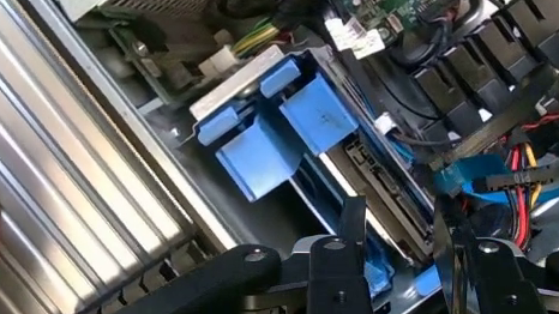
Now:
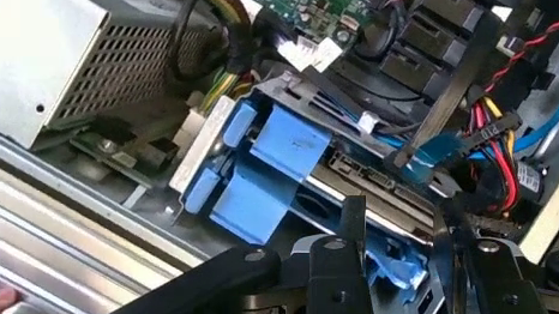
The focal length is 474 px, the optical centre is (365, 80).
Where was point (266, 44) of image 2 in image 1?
[311, 13]
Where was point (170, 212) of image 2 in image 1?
[175, 135]
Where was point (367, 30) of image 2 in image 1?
[406, 37]
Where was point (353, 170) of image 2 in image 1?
[366, 163]
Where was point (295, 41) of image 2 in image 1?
[345, 20]
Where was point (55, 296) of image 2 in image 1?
[8, 170]
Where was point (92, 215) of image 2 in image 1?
[109, 107]
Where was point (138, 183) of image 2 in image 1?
[157, 95]
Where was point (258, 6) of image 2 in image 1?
out of view
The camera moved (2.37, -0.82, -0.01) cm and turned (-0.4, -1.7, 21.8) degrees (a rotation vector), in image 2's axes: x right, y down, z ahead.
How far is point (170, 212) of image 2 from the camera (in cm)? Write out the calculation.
In image 1: (175, 135)
Lens distortion: small
With the camera's turn undone = (175, 135) rotated by (0.4, 1.7, -21.8) degrees = (224, 194)
Parallax in x = 224 - 170 = 54 px
Pixels from centre = 224 - 365 = -141 px
Depth = (focal length * move right - pixels from centre * move ahead) / parallax = (474 * 2.37 - (-141) * (-0.01)) / 54 = (1123.38 - 1.41) / 54 = 1121.97 / 54 = 20.8 cm
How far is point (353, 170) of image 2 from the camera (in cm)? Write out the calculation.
In image 1: (366, 163)
Lens distortion: small
With the camera's turn undone = (366, 163) rotated by (0.4, 1.7, -21.8) degrees = (410, 151)
Parallax in x = 410 - 353 = 57 px
Pixels from centre = 410 - 365 = 45 px
Depth = (focal length * move right - pixels from centre * move ahead) / parallax = (474 * 2.37 - 45 * (-0.01)) / 57 = (1123.38 - (-0.45)) / 57 = 1123.83 / 57 = 19.7 cm
